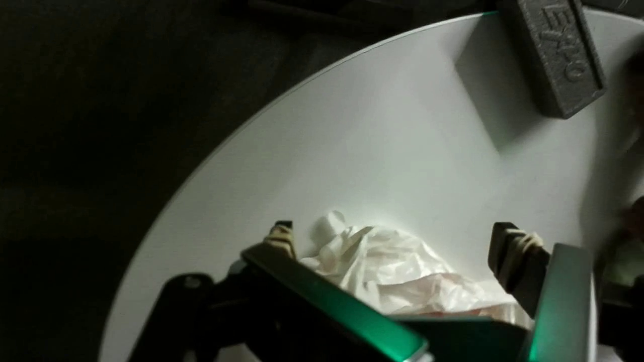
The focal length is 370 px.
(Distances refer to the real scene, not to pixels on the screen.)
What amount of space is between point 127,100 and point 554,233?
113.5 cm

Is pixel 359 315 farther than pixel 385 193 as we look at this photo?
No

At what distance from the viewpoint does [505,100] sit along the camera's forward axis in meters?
0.352

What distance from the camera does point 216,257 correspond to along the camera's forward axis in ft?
1.201

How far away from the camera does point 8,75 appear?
103.1cm

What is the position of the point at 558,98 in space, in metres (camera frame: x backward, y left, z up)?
(-0.328, -0.208, 0.075)

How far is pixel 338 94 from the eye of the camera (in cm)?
33.4

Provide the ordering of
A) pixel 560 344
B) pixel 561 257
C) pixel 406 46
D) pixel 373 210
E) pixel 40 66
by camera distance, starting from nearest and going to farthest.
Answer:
pixel 560 344
pixel 561 257
pixel 406 46
pixel 373 210
pixel 40 66

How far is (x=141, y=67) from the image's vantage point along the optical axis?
1085 millimetres

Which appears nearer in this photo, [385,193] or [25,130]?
[385,193]

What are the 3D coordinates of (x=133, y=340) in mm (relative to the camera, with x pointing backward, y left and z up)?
(-378, 195, -162)

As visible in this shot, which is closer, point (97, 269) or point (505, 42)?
point (505, 42)

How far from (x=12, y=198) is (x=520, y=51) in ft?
4.552

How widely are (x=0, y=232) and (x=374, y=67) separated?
135.3 cm

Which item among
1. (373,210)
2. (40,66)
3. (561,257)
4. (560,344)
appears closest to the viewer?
(560,344)

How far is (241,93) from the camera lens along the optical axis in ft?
3.754

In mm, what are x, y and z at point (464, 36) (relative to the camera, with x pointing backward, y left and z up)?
(-329, -125, 131)

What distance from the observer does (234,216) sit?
35.7cm

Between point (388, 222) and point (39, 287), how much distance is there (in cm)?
135.0

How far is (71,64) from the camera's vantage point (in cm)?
105.3

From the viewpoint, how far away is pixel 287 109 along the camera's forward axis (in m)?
0.335

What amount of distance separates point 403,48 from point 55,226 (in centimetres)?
127.4

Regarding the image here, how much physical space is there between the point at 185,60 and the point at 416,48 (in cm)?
94.5
